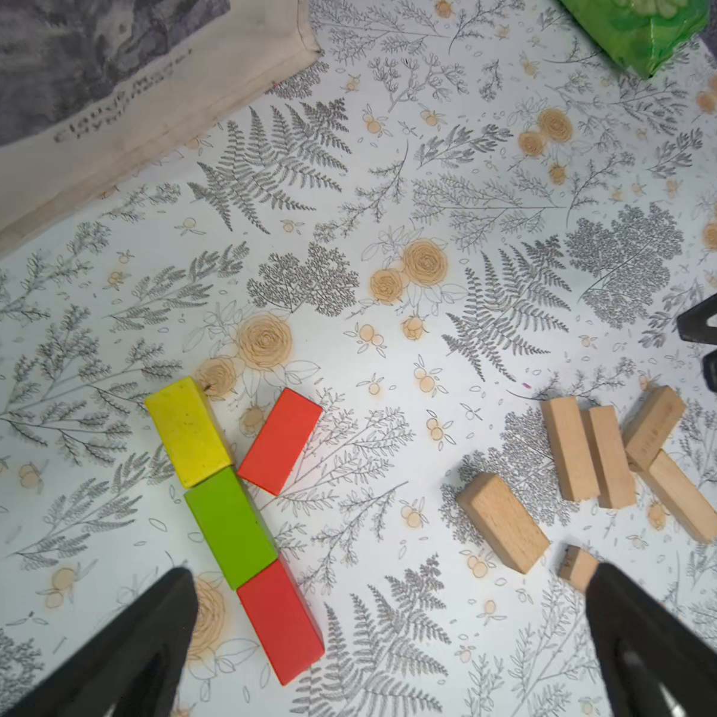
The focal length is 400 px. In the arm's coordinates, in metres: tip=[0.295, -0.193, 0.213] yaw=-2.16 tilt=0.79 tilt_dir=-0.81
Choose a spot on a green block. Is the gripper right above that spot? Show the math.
Green block: pixel (230, 521)
Spot straight below the gripper: (322, 520)
Error right in the picture ≈ -0.057 m
Error up in the picture ≈ 0.003 m
Picture right, in the arm's axes = (cos(yaw), sin(yaw)) = (cos(-2.16), sin(-2.16)) = (-0.556, -0.831)
Picture up, in the arm's axes = (-sin(yaw), cos(yaw)) = (0.831, -0.556)
Move = error right × picture right + error up × picture up = -0.057 × (-0.556, -0.831) + 0.003 × (0.831, -0.556) = (0.034, 0.046) m
Target = tip + move = (0.295, -0.193) + (0.034, 0.046) = (0.329, -0.147) m
Length of the move = √(0.034² + 0.046²) = 0.057 m
Lined up (within 0.02 m)? 0.057 ≥ 0.02, so no
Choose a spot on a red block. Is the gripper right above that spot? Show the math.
Red block: pixel (269, 461)
Spot straight below the gripper: (322, 520)
Error right in the picture ≈ -0.036 m
Error up in the picture ≈ 0.036 m
Picture right, in the arm's axes = (cos(yaw), sin(yaw)) = (cos(-2.16), sin(-2.16)) = (-0.556, -0.831)
Picture up, in the arm's axes = (-sin(yaw), cos(yaw)) = (0.831, -0.556)
Move = error right × picture right + error up × picture up = -0.036 × (-0.556, -0.831) + 0.036 × (0.831, -0.556) = (0.050, 0.010) m
Target = tip + move = (0.295, -0.193) + (0.050, 0.010) = (0.345, -0.183) m
Length of the move = √(0.050² + 0.010²) = 0.051 m
Lined up (within 0.02 m)? 0.051 ≥ 0.02, so no
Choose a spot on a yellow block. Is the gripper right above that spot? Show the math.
Yellow block: pixel (178, 407)
Spot straight below the gripper: (322, 520)
Error right in the picture ≈ -0.094 m
Error up in the picture ≈ 0.066 m
Picture right, in the arm's axes = (cos(yaw), sin(yaw)) = (cos(-2.16), sin(-2.16)) = (-0.556, -0.831)
Picture up, in the arm's axes = (-sin(yaw), cos(yaw)) = (0.831, -0.556)
Move = error right × picture right + error up × picture up = -0.094 × (-0.556, -0.831) + 0.066 × (0.831, -0.556) = (0.107, 0.041) m
Target = tip + move = (0.295, -0.193) + (0.107, 0.041) = (0.402, -0.152) m
Length of the move = √(0.107² + 0.041²) = 0.115 m
Lined up (within 0.02 m)? 0.115 ≥ 0.02, so no
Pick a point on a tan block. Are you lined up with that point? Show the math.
Tan block: pixel (508, 529)
Spot straight below the gripper: (322, 520)
Error right in the picture ≈ 0.125 m
Error up in the picture ≈ -0.004 m
Picture right, in the arm's axes = (cos(yaw), sin(yaw)) = (cos(-2.16), sin(-2.16)) = (-0.556, -0.831)
Picture up, in the arm's axes = (-sin(yaw), cos(yaw)) = (0.831, -0.556)
Move = error right × picture right + error up × picture up = 0.125 × (-0.556, -0.831) + (-0.004) × (0.831, -0.556) = (-0.073, -0.102) m
Target = tip + move = (0.295, -0.193) + (-0.073, -0.102) = (0.222, -0.295) m
Length of the move = √((-0.073)² + (-0.102)²) = 0.125 m
Lined up (within 0.02 m)? 0.125 ≥ 0.02, so no
